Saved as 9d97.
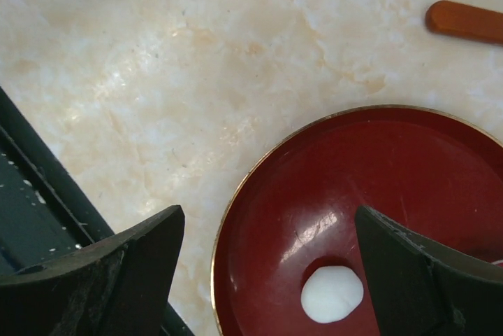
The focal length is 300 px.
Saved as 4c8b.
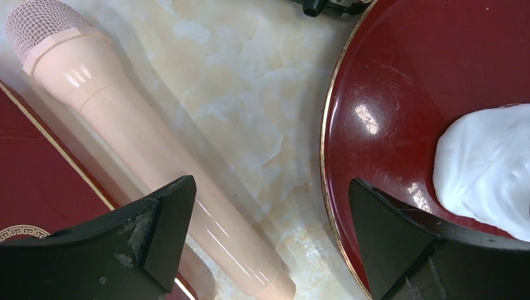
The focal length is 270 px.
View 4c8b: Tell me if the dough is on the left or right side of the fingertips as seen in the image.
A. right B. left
A.
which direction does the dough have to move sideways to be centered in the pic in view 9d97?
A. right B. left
B.
